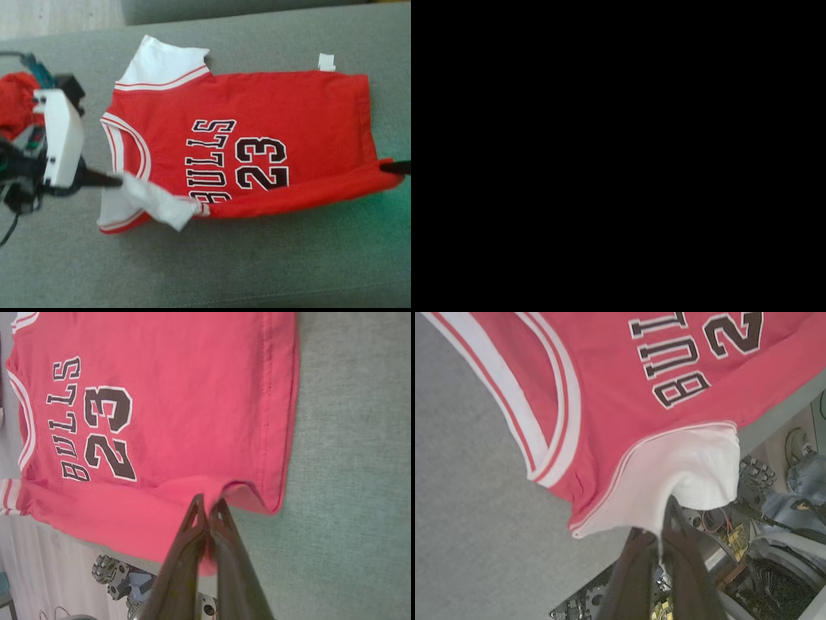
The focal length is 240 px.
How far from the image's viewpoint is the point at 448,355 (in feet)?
0.57

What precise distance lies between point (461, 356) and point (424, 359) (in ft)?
0.07

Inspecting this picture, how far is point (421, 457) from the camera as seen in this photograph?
0.592 ft

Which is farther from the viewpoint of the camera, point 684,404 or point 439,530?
point 684,404

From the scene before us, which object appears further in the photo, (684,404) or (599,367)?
(684,404)

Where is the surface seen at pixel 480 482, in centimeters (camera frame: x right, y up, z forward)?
(-10.4, -1.3, 19.7)

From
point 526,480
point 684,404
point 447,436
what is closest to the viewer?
point 447,436

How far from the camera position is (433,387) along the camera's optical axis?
0.17 meters

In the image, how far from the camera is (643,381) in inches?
8.74

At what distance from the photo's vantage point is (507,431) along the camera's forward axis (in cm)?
19.5

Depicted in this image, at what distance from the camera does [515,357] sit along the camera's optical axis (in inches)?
7.12

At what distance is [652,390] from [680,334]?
59mm

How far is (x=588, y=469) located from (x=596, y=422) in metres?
0.04

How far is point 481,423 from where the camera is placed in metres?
0.19

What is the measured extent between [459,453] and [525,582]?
0.423 feet

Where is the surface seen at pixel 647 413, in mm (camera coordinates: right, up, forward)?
(25, 48, 227)

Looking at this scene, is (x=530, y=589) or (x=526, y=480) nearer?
(x=526, y=480)

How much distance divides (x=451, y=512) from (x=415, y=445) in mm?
52

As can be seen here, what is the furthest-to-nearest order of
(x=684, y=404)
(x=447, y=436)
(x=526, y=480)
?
(x=684, y=404), (x=526, y=480), (x=447, y=436)

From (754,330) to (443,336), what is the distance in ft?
0.92

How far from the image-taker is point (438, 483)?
0.615ft

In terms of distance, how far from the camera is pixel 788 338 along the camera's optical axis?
0.867ft

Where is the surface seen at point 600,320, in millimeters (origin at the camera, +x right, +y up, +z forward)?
(-15, 112, 196)
